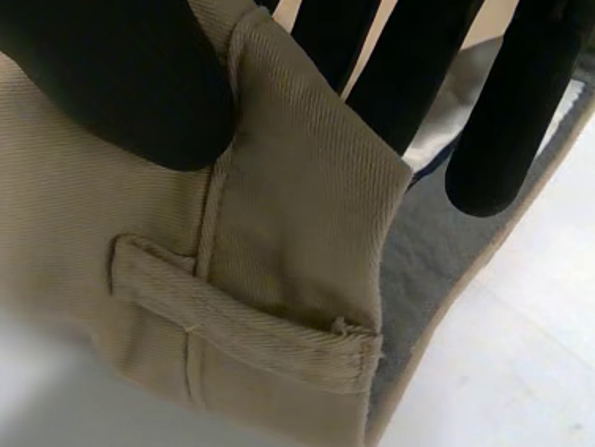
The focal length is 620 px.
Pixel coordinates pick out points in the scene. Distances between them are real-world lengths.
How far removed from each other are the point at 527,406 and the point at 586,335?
55 millimetres

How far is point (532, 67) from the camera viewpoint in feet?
0.39

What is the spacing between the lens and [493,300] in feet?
0.81

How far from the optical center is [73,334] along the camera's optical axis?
17.2 cm

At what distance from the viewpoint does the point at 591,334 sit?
25.8 centimetres

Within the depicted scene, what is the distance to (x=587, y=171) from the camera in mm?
353

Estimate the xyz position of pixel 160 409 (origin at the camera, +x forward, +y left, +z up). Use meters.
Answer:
(0.168, 0.037, -0.050)

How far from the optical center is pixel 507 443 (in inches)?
8.07

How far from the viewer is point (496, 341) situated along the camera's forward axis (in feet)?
0.77

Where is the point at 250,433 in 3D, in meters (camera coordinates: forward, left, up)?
(0.174, 0.013, -0.058)

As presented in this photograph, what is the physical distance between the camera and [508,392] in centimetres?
22.0

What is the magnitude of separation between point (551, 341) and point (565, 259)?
0.184ft

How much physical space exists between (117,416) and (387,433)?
0.262 feet

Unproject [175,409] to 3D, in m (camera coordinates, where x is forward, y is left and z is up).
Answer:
(0.170, 0.033, -0.050)

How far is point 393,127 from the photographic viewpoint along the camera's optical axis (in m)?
0.13

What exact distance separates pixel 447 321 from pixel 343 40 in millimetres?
130
